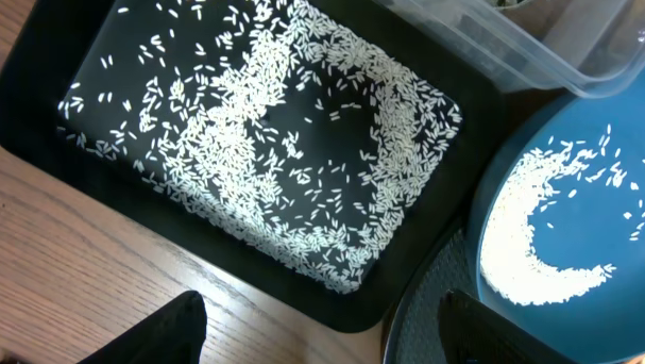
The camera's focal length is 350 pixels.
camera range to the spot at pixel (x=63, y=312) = 25.5 cm.
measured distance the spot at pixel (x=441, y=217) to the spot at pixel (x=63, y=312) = 28.9 cm.
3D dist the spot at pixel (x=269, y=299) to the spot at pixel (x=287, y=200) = 7.9 cm.
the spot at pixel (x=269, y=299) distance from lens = 26.3 cm.
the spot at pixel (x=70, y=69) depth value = 23.1 cm.
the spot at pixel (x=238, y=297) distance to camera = 26.1 cm.
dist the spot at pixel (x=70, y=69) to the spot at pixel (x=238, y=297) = 19.6 cm.
